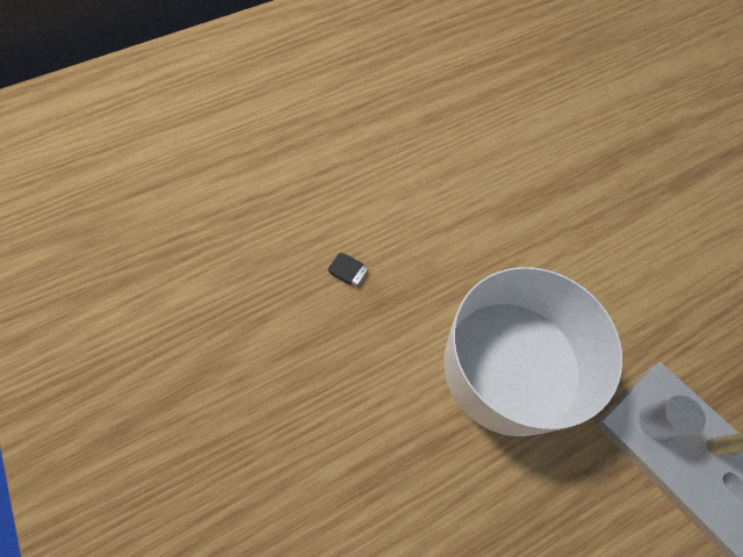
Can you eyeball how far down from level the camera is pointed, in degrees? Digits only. 65
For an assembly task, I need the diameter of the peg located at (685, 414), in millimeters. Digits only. 32
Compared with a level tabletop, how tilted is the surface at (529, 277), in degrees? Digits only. 88
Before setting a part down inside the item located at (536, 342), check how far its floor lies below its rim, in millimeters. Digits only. 75
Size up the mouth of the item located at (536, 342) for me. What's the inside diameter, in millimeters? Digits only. 135
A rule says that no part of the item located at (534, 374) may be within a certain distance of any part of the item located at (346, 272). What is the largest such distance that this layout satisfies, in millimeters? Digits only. 106
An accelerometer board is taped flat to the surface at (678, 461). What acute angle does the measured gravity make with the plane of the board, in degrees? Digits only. 90
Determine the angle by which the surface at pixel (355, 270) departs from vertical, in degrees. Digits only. 83
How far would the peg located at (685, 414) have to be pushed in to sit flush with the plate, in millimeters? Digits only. 42
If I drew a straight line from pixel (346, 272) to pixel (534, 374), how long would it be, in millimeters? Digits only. 211
